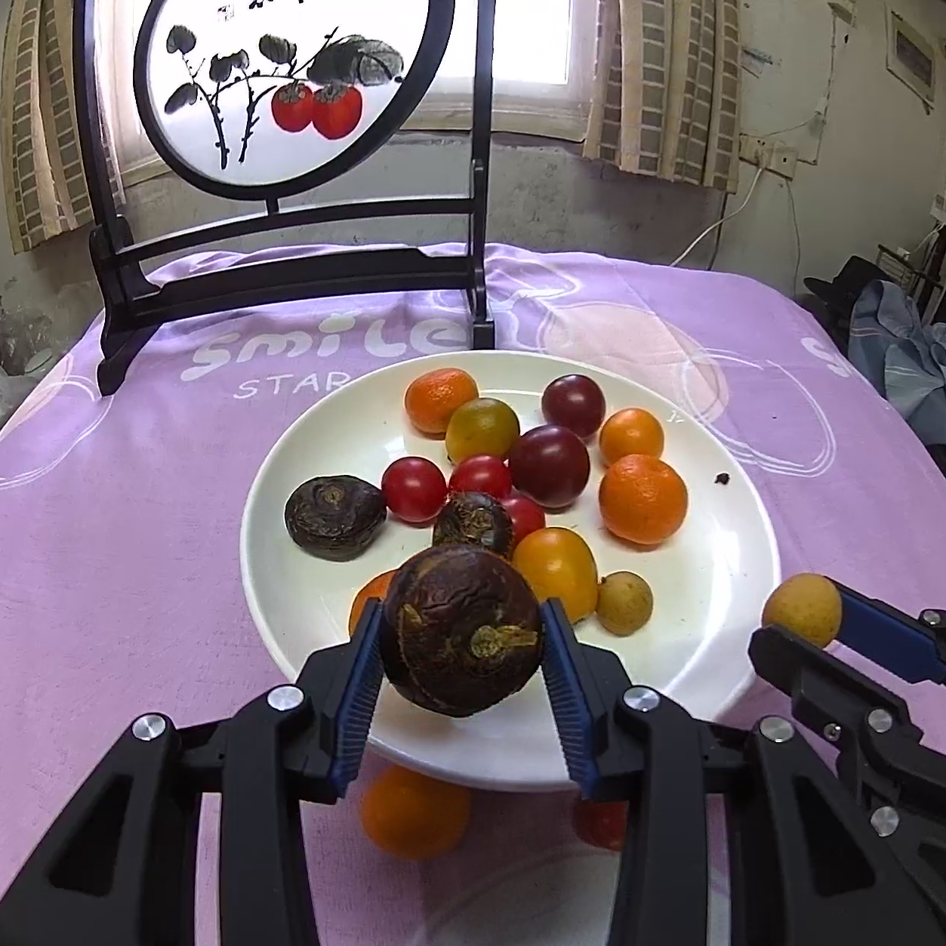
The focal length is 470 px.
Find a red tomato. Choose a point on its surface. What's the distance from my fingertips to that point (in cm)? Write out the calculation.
Where the fingertips would meet: pixel (460, 618), depth ≈ 13.1 cm
Red tomato: pixel (415, 488), depth ≈ 21.5 cm
Forward = object depth - fingertip depth = 21.5 - 13.1 = 8.4 cm
Right of the fingertips ≈ -2.1 cm
Down from the fingertips ≈ -3.9 cm
Straight-line distance = √(forward² + right² + down²) = √(8.4² + (-2.1)² + (-3.9)²) = 9.5 cm
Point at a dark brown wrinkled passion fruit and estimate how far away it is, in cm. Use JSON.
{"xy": [461, 614], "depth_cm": 10.2}
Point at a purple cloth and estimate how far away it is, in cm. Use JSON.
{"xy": [75, 601], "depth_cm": 18.6}
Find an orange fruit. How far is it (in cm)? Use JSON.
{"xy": [642, 492], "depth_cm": 20.2}
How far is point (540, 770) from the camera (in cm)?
12.9
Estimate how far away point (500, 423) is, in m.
0.23
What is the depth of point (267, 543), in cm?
19.3
